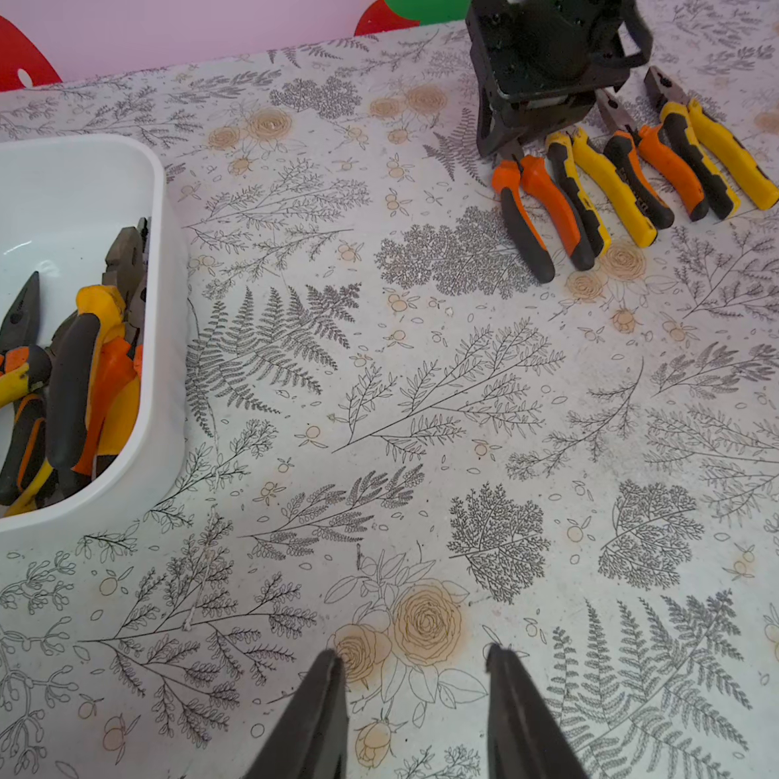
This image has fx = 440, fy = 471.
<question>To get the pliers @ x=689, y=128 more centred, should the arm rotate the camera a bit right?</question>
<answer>Yes.</answer>
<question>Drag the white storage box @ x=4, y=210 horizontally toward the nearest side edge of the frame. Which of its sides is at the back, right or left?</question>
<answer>Right.</answer>
